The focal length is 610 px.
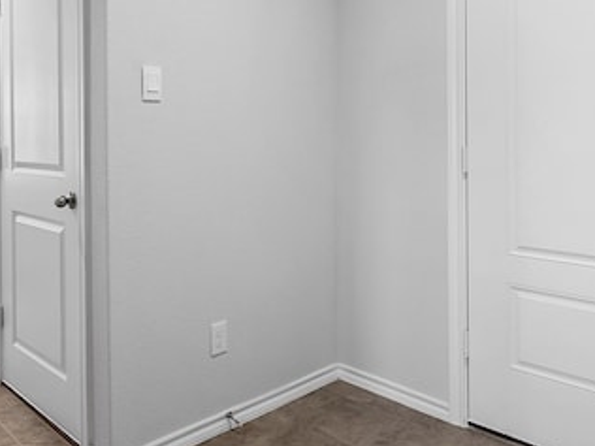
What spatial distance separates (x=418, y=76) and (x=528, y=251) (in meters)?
0.79

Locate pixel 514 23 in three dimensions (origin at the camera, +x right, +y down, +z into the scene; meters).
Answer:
(0.76, -0.71, 2.16)

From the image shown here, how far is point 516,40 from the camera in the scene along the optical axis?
2.16 m

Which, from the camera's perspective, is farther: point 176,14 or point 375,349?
point 375,349

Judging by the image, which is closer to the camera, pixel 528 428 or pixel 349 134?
pixel 528 428

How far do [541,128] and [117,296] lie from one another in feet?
5.12

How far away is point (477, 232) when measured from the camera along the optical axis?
2.33m

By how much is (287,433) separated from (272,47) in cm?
154

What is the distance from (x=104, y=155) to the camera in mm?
1976

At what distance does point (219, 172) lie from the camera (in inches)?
91.4

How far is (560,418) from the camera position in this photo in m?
2.20

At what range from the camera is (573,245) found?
211 centimetres

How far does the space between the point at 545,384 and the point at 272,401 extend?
3.48 ft

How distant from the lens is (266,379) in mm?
2592

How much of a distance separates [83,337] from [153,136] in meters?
0.75

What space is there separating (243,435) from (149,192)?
1006 mm

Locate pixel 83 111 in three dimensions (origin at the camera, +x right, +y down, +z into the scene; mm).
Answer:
(-746, -387, 2049)

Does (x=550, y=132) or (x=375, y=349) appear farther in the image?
(x=375, y=349)

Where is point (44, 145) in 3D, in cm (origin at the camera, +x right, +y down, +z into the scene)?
(-102, -31, 237)

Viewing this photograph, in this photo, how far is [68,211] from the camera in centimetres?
222

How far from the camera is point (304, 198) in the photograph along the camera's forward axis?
8.84 feet
